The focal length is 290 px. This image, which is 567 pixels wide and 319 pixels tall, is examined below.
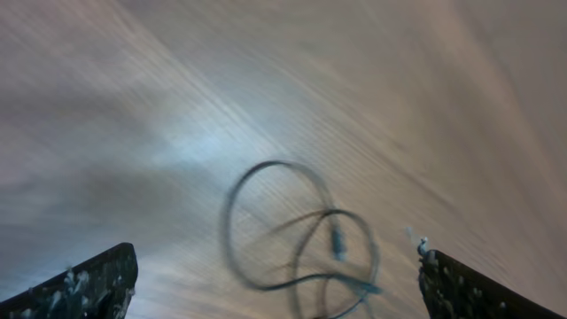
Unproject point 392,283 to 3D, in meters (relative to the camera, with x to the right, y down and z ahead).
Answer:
(0.158, 0.180, 0.416)

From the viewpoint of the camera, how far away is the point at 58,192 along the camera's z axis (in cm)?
24.3

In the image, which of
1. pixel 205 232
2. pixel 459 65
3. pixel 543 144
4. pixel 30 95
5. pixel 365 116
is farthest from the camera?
pixel 543 144

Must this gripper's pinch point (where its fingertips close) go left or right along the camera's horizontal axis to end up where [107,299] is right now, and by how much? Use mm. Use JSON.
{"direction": "left", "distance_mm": 49}

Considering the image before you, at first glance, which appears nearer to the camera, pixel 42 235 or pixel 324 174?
pixel 42 235

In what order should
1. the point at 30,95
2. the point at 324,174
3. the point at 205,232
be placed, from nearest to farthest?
the point at 30,95
the point at 205,232
the point at 324,174

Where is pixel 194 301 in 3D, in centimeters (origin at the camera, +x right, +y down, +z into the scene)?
(-9.3, 14.6, 29.5)

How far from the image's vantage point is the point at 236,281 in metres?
0.314

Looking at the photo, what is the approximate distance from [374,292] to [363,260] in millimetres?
53

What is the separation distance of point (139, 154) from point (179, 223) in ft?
0.254

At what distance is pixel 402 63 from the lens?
1.334ft

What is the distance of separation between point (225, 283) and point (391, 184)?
255 mm

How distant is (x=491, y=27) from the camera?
0.469 meters

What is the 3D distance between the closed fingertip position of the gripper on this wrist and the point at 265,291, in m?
0.263

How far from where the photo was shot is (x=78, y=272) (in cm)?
7.1

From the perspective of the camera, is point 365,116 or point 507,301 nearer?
point 507,301

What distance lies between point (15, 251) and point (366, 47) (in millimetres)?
422

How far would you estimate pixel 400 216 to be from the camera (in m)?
0.416

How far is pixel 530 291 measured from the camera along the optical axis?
582mm

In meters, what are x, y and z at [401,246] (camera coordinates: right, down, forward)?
(0.172, 0.127, 0.420)

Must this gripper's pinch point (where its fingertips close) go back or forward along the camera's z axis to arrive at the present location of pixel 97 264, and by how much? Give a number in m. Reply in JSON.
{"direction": "back", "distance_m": 0.020}

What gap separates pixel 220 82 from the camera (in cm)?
29.8

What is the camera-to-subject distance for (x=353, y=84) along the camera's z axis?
0.371m

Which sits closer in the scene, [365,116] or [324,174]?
[324,174]

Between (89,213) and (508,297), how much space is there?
293 mm

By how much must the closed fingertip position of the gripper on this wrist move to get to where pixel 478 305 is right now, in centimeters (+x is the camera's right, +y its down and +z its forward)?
(4.8, 0.1, -2.6)

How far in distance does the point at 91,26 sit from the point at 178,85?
0.085 meters
